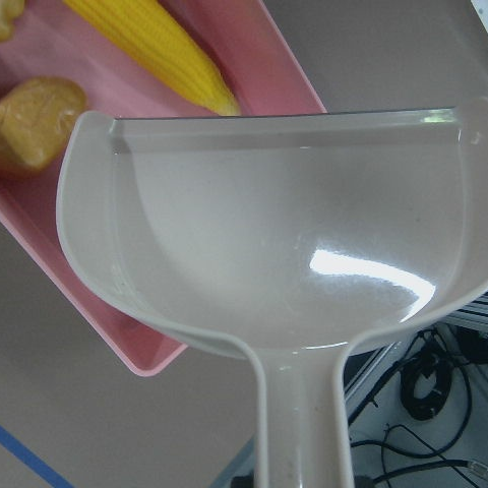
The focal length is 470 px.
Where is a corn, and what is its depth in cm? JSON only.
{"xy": [139, 25], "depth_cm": 38.2}
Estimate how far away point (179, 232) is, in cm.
24.6
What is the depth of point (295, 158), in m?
0.264
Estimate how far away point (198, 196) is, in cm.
25.5
